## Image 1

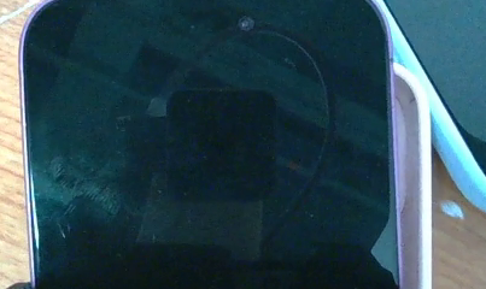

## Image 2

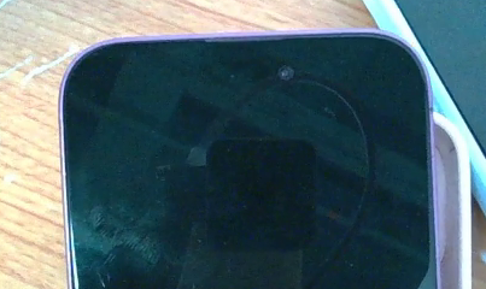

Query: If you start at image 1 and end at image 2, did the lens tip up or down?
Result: up
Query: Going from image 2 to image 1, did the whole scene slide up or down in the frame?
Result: up
